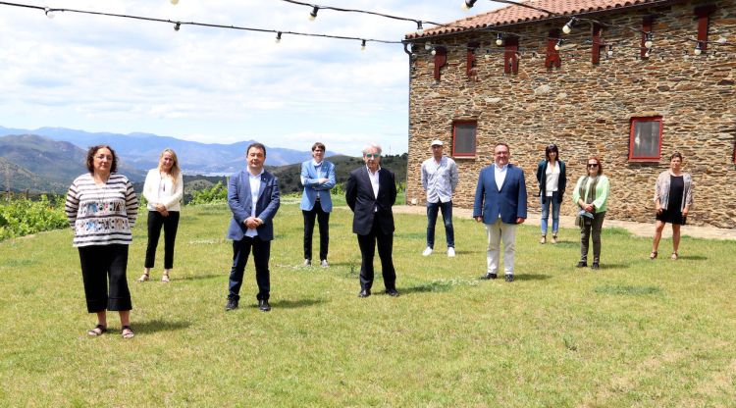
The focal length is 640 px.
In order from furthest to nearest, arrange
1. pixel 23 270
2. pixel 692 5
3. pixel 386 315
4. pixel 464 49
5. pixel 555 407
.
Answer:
pixel 464 49 > pixel 692 5 > pixel 23 270 > pixel 386 315 > pixel 555 407

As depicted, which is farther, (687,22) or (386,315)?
(687,22)

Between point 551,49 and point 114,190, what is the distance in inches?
656

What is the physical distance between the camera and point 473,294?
8492 mm

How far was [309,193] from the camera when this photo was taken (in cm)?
1079

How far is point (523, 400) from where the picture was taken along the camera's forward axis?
4.77 m

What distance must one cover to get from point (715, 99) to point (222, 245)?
1339 centimetres

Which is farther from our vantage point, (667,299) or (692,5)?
(692,5)

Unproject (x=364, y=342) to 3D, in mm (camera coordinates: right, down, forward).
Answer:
(-34, 1363, 6281)

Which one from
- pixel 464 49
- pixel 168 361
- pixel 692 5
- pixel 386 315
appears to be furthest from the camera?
pixel 464 49

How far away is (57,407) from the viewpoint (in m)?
4.68

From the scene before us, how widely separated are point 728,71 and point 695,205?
12.1 ft

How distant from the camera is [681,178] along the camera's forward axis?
1173 centimetres

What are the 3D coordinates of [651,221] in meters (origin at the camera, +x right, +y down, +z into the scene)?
(8.26, 0.50, 18.67)

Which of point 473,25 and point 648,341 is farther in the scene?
point 473,25

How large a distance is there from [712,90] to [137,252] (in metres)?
15.1

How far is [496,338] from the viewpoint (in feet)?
21.0

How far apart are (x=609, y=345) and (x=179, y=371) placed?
3.99m

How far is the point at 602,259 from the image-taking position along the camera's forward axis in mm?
11906

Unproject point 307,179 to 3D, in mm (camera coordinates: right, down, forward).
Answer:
(-1011, -403, 10719)

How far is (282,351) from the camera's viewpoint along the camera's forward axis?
603 cm

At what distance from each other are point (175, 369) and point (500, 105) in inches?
706

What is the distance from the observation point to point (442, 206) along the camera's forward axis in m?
12.3
